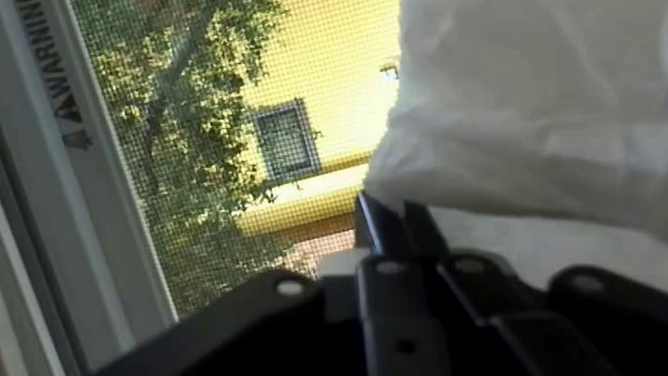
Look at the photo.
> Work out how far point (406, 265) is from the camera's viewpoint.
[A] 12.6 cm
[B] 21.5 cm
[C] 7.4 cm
[A]
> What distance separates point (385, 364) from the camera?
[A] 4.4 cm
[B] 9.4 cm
[B]
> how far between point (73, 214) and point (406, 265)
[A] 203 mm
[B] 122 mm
[B]
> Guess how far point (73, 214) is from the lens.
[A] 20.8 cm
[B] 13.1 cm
[A]
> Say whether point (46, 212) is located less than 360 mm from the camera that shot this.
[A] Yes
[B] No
[A]
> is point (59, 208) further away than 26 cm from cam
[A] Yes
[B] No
[B]
